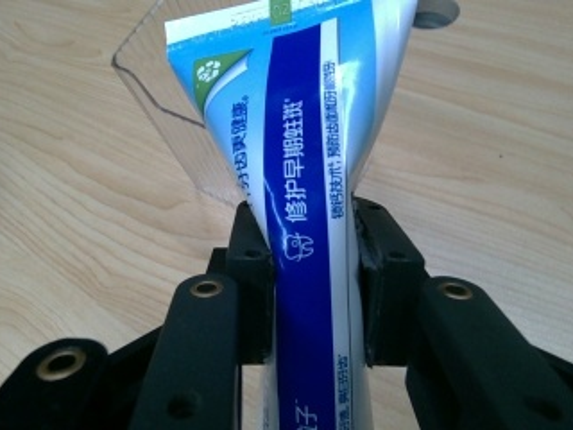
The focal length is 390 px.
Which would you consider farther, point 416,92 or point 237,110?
point 416,92

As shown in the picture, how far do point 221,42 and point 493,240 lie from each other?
19.4 cm

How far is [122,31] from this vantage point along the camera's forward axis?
14.73 inches

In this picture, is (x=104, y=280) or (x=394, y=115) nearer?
(x=104, y=280)

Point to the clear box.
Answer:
[179,99]

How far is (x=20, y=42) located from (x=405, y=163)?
400mm

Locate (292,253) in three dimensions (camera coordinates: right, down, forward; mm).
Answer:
(1, 8, 81)

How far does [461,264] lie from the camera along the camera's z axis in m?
0.217

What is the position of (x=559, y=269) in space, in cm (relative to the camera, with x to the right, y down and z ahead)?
(14.5, 2.9, 20.9)

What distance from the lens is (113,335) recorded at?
220mm

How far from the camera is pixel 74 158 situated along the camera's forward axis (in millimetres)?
295

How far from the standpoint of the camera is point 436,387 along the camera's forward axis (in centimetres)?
6.9

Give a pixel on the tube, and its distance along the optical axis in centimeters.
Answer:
(305,162), 8.1 centimeters

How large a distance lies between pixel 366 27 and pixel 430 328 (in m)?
0.063

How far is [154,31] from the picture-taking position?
19.4cm

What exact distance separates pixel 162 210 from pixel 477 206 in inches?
7.84

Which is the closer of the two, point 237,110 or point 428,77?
point 237,110

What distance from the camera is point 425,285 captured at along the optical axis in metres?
0.077

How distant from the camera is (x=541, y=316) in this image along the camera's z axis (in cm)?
19.9
